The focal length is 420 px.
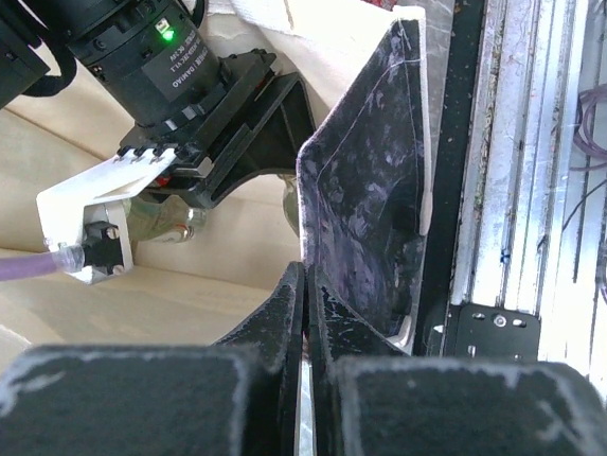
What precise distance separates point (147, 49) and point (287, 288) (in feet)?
0.462

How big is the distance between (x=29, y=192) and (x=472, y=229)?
1.403ft

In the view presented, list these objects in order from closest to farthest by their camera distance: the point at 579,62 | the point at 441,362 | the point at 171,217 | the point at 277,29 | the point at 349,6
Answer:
the point at 441,362 < the point at 349,6 < the point at 277,29 < the point at 579,62 < the point at 171,217

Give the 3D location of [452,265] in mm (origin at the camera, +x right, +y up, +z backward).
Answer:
(148, -37, -407)

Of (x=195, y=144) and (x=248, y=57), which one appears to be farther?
(x=248, y=57)

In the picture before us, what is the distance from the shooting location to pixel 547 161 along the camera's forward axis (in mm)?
379

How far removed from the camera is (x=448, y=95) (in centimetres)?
42.2

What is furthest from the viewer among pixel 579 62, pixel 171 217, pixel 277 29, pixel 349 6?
pixel 171 217

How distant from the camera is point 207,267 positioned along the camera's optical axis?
487 mm

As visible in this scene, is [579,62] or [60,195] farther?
[579,62]

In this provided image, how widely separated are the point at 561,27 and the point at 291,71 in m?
0.299

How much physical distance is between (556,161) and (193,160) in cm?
33.9

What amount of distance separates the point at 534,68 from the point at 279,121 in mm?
289

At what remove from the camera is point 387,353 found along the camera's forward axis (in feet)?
0.254

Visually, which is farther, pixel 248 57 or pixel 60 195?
pixel 248 57

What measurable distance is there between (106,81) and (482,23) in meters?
0.376

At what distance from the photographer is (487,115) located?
401 millimetres

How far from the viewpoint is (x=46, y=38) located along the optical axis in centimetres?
18.9

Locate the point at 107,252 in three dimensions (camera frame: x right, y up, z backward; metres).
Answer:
(-0.093, -0.012, -0.197)

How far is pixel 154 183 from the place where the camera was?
22.1 cm

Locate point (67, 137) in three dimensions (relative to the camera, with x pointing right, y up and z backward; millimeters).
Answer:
(-242, 93, -425)

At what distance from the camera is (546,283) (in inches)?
14.65

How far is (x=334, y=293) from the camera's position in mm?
117
